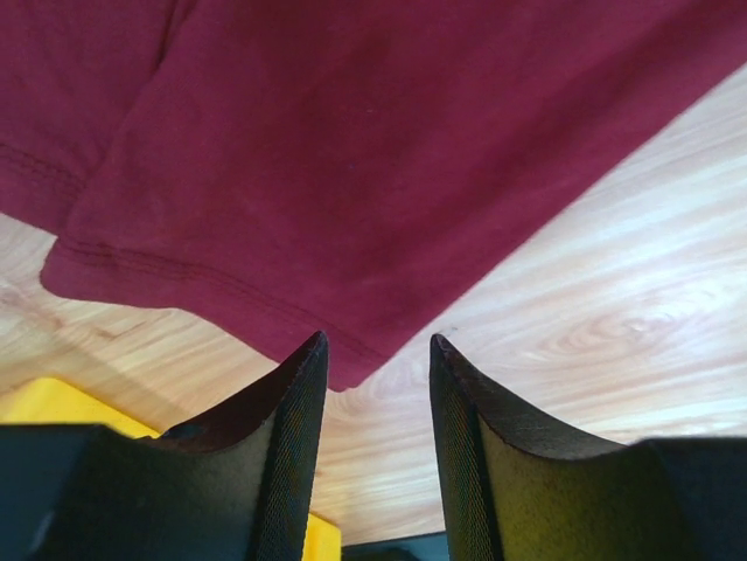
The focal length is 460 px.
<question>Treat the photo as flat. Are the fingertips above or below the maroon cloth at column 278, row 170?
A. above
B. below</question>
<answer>B</answer>
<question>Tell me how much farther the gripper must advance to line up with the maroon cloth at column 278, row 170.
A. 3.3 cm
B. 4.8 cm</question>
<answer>A</answer>
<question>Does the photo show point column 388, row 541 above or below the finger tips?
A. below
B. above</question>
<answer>A</answer>
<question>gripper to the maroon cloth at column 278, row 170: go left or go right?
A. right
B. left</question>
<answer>B</answer>
